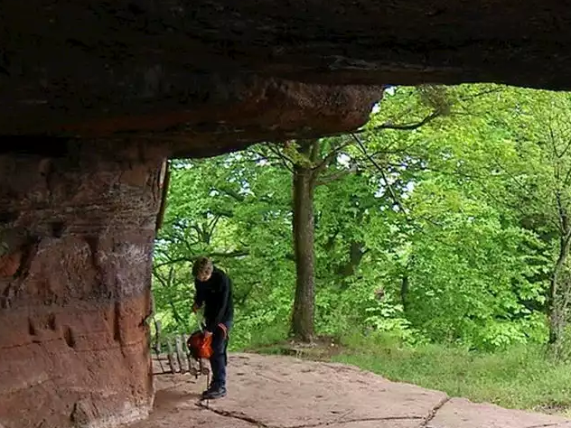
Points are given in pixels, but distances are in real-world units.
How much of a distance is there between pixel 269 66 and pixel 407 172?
11.5 meters

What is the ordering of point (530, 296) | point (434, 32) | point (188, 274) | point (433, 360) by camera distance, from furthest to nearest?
point (188, 274)
point (530, 296)
point (433, 360)
point (434, 32)

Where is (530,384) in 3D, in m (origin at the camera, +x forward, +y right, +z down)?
(11.37, 3.67, 2.56)

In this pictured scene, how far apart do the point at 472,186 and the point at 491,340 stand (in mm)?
3368

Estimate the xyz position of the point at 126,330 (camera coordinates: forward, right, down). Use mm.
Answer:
(8581, -1662, 1243)

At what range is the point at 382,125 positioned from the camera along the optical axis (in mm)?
13463

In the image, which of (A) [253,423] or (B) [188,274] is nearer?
(A) [253,423]

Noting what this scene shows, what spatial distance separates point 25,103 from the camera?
17.1ft

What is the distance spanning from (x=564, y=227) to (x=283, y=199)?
21.2ft

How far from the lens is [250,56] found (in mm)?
4150

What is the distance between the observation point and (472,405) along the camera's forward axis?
9196mm

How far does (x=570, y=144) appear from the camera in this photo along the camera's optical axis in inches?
540

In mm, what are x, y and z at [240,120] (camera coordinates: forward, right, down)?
(5893, -313, -677)

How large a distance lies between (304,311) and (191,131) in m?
8.45

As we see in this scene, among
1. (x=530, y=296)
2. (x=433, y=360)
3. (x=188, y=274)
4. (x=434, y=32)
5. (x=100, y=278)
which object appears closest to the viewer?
(x=434, y=32)

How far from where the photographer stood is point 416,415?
867cm

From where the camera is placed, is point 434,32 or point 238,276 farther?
point 238,276

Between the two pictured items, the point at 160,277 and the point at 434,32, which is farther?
the point at 160,277

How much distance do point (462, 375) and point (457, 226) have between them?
3.63m

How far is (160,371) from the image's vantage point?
10.7 metres

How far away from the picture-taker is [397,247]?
715 inches

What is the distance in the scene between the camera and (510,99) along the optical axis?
44.6ft

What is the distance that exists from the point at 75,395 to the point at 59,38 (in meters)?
4.65
